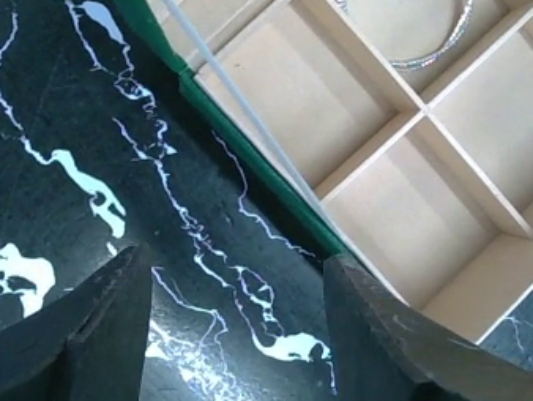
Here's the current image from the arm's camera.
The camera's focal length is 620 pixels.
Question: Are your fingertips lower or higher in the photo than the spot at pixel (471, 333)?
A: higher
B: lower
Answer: A

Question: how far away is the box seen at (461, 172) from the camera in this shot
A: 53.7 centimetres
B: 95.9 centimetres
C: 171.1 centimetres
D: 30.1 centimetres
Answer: D

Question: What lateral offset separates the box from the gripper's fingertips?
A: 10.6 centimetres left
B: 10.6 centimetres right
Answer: B

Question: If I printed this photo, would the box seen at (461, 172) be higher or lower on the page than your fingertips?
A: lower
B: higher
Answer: B

